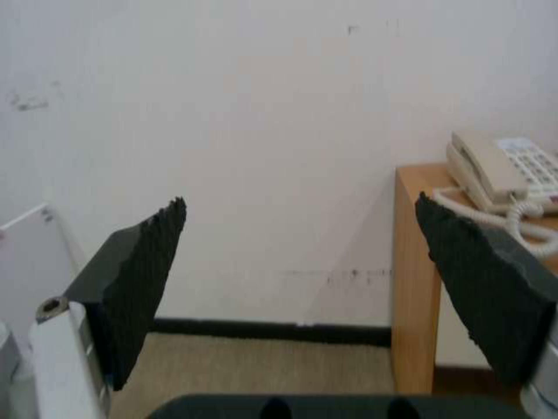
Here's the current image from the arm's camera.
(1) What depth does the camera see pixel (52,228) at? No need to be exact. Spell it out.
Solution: ninety-six centimetres
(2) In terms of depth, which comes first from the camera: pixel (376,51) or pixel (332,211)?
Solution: pixel (376,51)
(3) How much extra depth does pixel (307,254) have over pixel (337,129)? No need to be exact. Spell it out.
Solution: fourteen centimetres
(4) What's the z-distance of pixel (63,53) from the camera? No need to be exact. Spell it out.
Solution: eighty centimetres
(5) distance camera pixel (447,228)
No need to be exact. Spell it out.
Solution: ten centimetres
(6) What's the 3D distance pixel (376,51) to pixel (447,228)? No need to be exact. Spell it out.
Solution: sixty-two centimetres
